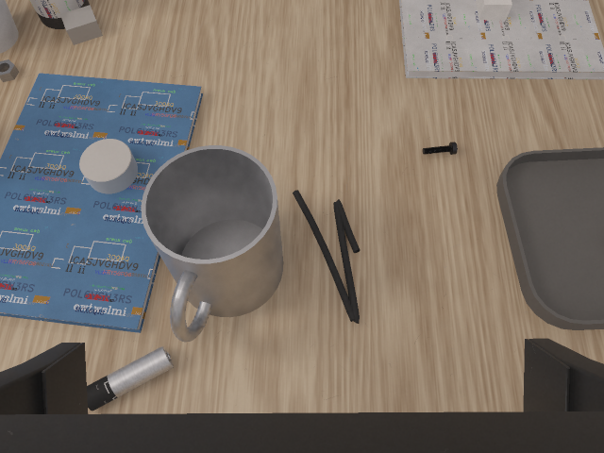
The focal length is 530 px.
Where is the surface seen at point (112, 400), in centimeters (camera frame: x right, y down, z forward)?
(-14.2, 13.1, 39.8)

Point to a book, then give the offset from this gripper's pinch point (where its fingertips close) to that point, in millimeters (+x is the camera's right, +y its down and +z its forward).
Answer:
[57,215], offset (-212, -47, 326)

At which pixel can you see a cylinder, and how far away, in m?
(109, 166), 0.455 m

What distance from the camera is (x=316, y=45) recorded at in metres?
0.561

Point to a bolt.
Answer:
(440, 149)

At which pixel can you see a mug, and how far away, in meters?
(214, 224), 0.461 meters

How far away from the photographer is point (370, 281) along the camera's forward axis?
0.441 m

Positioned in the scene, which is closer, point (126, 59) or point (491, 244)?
point (491, 244)

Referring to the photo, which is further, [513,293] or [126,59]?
[126,59]

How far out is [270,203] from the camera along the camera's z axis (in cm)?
39.0

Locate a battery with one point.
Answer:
(128,377)

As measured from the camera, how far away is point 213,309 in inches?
16.18

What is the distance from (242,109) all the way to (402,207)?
0.605 ft

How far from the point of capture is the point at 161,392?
1.315ft

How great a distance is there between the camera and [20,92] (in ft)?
1.759

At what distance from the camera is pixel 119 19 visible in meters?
0.582

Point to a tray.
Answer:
(580, 226)

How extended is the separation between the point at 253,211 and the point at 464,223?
18.2 cm

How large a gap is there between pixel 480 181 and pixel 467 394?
7.45 inches

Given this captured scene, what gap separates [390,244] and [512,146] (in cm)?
15.7

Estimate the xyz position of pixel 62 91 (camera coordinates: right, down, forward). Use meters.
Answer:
(-0.236, -0.134, 0.522)

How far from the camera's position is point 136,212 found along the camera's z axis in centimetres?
45.9
